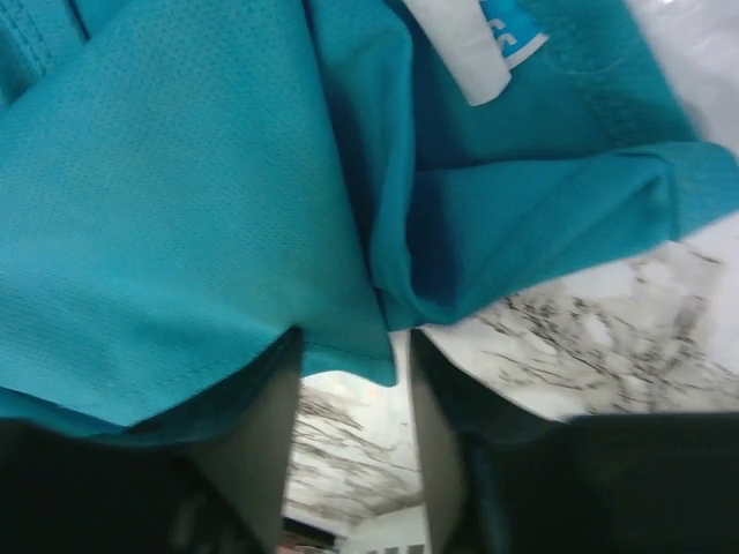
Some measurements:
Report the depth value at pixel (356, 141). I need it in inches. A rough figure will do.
4 inches

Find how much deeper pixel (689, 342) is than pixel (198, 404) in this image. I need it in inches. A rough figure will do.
2 inches

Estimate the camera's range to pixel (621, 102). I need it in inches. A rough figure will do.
3 inches

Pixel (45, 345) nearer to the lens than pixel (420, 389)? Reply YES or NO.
NO

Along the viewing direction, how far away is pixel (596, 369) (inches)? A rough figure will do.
6 inches

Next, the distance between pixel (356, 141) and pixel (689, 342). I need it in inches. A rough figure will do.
5 inches

